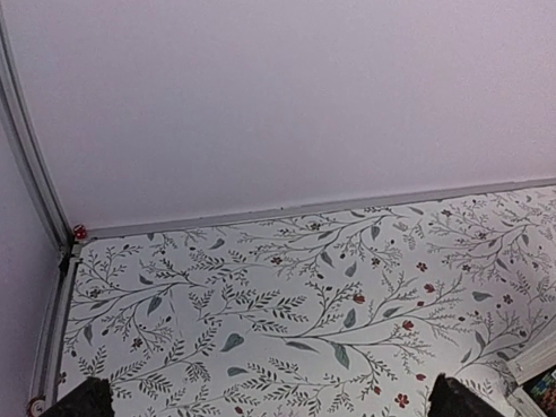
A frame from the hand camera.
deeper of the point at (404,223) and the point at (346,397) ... the point at (404,223)
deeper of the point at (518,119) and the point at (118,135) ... the point at (518,119)
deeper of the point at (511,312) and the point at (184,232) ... the point at (184,232)
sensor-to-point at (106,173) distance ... 54.0 cm
